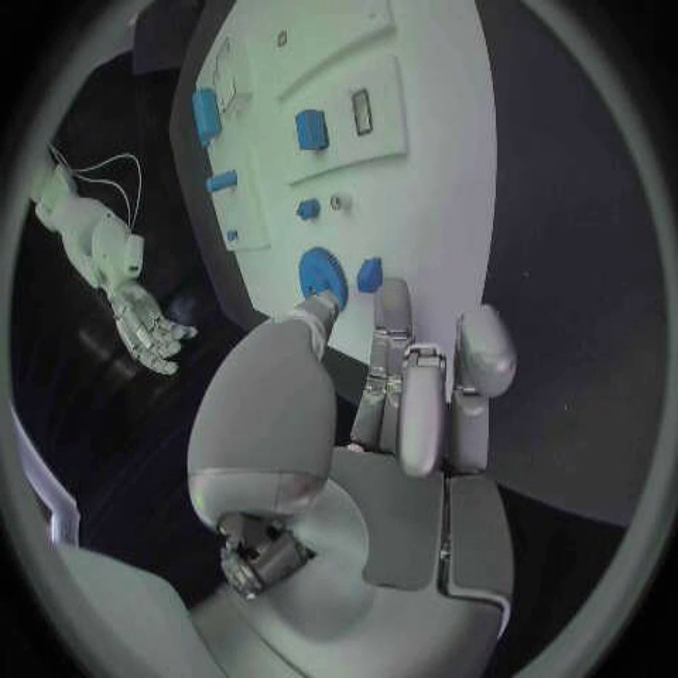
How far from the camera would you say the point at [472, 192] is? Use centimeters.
8.2cm
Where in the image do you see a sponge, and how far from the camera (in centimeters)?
no sponge in view
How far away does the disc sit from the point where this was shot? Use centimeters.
18.1cm
